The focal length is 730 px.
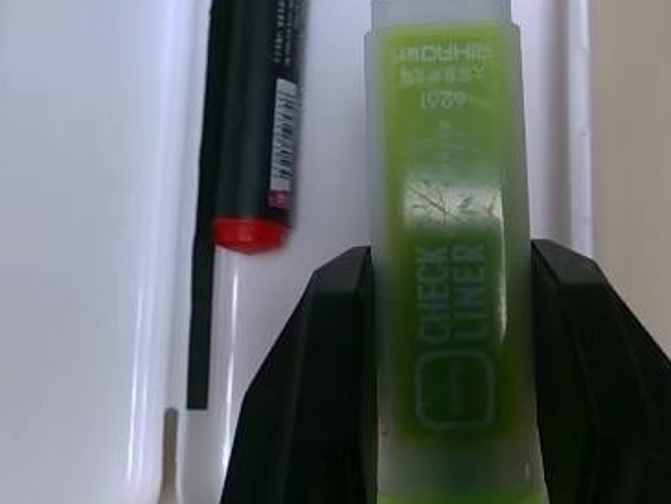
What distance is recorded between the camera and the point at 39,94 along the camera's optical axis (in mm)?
148

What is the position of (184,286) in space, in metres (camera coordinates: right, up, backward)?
(-0.033, -0.007, -0.164)

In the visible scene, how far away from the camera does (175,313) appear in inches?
6.48

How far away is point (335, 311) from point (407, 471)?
0.087ft

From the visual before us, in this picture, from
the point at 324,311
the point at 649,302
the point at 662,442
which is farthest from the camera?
the point at 649,302

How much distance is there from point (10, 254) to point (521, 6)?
0.120 metres

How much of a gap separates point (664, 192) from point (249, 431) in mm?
112

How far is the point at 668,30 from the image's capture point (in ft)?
0.512

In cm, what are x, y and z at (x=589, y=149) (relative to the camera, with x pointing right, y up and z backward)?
(5.6, 2.3, -15.7)

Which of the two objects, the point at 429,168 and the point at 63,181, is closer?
the point at 429,168

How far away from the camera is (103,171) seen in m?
0.157

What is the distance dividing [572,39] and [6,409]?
0.140 m

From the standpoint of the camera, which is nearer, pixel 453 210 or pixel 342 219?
pixel 453 210

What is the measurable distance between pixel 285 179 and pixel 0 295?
0.060m

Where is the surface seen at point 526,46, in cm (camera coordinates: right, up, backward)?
(4.3, 4.7, -16.1)

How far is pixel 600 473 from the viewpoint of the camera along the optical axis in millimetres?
75

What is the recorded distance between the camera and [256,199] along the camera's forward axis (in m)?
0.156

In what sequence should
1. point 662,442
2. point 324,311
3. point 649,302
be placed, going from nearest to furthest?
point 662,442 < point 324,311 < point 649,302

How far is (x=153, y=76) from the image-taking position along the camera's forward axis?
0.165m

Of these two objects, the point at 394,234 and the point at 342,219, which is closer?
the point at 394,234

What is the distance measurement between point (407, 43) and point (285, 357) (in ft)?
0.163

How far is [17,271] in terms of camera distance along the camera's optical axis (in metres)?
0.144

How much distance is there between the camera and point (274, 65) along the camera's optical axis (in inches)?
6.41
